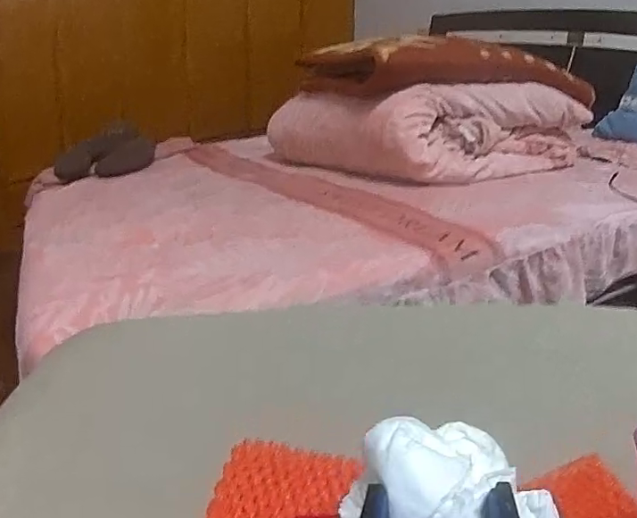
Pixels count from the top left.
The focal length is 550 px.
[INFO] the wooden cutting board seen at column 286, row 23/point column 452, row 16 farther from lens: wooden cutting board not visible
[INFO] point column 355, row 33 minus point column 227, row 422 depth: 314.4 cm
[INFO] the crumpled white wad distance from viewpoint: 10.6 cm
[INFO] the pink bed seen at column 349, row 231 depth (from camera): 91.9 cm
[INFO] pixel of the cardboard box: no cardboard box in this image
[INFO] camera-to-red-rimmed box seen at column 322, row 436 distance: no red-rimmed box in this image
